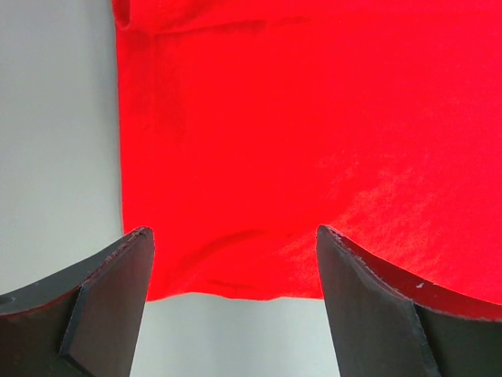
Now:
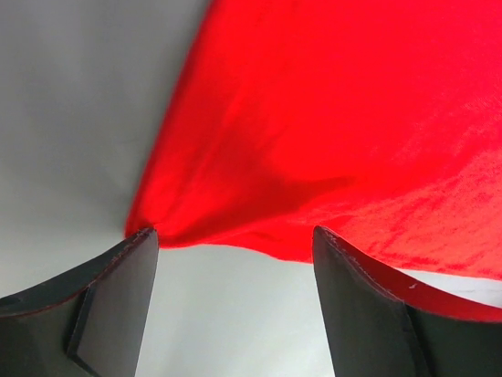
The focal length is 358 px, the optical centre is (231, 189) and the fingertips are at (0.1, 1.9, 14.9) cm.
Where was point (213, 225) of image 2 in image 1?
[169, 274]
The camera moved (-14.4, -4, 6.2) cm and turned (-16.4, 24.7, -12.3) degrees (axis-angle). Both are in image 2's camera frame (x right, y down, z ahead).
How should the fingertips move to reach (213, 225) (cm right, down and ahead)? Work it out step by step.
Same point in image 1: (169, 274)
Lens distortion: small
Without the rotation = (169, 274) rotated by (16.4, -24.7, 12.3) degrees = (-20, 139)
Parallax in x = -20 - 213 = -233 px
Pixels from centre = -20 - 231 = -251 px
Depth = (focal length · move right - pixels from centre · move ahead) / parallax = (358 · (-14.4) - (-251) · 6.2) / (-233) = (-5155.2 - (-1556.2)) / (-233) = -3599 / (-233) = 15.4 cm
Right of the camera = (x - centre x) · depth / focal length = (213 - 231) · 15.4 / 358 = -0.8 cm
Down from the camera = (y - centre y) · depth / focal length = (225 - 189) · 15.4 / 358 = 1.5 cm
Offset = (right, down, depth) - fingertips = (-0.8, 1.5, 15.4) - (0.1, 1.9, 14.9) = (-0.9, -0.4, 0.5) cm
If I closed now, would that point be between the fingertips? maybe
